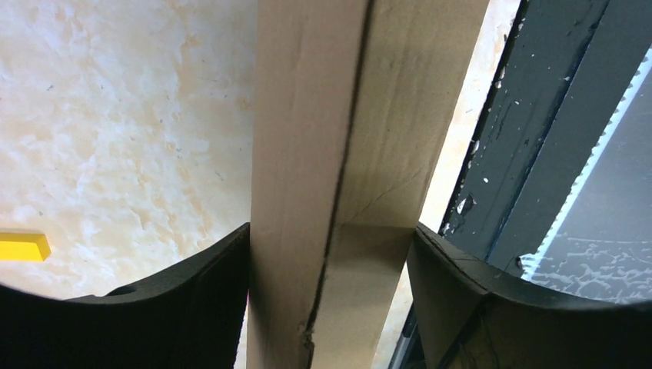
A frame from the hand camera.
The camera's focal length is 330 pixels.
> is the surface at <569, 114> further away than 10cm from cam
Yes.
> Is it more than 20cm from the camera to the surface at <49, 224>?
Yes.
> the surface at <477, 338> further than 11cm from cam
No.
> Tell me how far into the scene the surface at <486, 24> sits, measured from the camera. (in cm)
26.3
> How far does the surface at <399, 61> lie from the point of view of this shot in cm?
9.1
> In terms of distance to the camera, which is greater: the surface at <98, 174> or the surface at <77, 293>?
surface at <77, 293>
